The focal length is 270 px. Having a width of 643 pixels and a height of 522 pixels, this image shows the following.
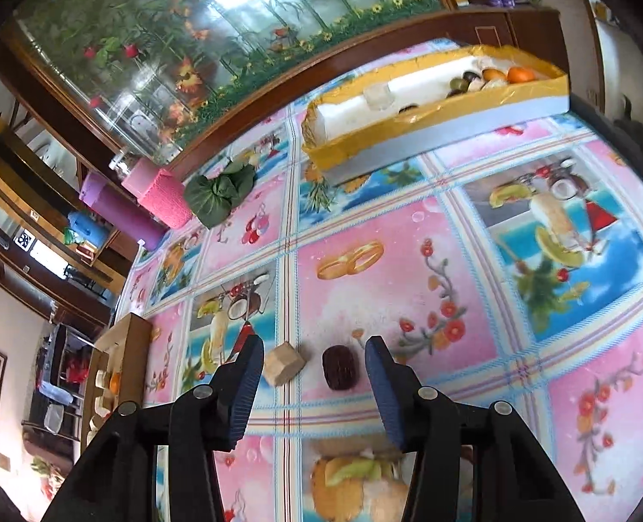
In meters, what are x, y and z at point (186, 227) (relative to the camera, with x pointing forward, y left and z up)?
(0.427, 0.240, 0.062)

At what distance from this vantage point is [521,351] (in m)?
0.103

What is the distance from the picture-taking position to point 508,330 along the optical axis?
0.113 meters

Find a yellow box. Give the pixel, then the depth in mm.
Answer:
(437,112), 178 mm

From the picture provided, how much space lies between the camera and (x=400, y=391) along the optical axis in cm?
7.7

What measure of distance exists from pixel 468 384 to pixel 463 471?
0.047 m

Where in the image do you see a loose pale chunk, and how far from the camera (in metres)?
[283,363], 0.154 metres

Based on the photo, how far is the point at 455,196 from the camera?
17.6 cm

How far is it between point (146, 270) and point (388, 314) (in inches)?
19.10

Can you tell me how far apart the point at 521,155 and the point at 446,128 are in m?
0.070

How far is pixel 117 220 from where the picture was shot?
41.3 centimetres

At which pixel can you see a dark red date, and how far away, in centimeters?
[338, 366], 14.0 centimeters

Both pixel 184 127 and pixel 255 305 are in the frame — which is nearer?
pixel 255 305

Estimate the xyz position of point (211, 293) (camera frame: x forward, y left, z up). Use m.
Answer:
(0.267, 0.119, -0.034)

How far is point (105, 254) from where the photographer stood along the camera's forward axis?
5.361 feet

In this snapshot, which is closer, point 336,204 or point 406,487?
point 406,487

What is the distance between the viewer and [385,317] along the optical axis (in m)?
0.157

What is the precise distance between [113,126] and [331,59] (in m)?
1.223

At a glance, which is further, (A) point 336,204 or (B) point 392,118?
(A) point 336,204

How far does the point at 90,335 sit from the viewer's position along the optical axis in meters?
2.783
